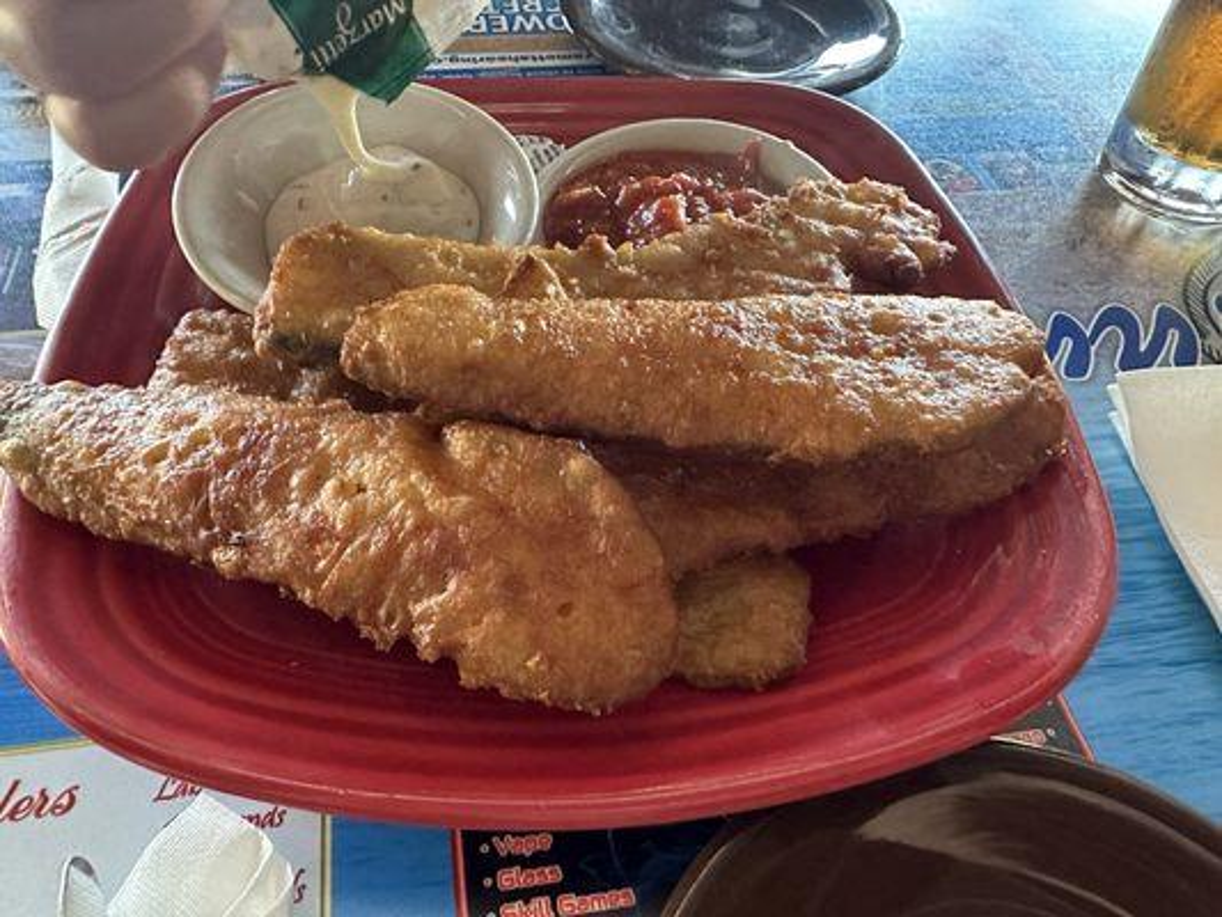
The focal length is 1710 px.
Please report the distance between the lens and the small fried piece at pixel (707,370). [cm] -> 33.9 cm
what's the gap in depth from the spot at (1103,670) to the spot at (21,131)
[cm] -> 10.3 cm
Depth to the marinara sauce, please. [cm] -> 42.8 cm
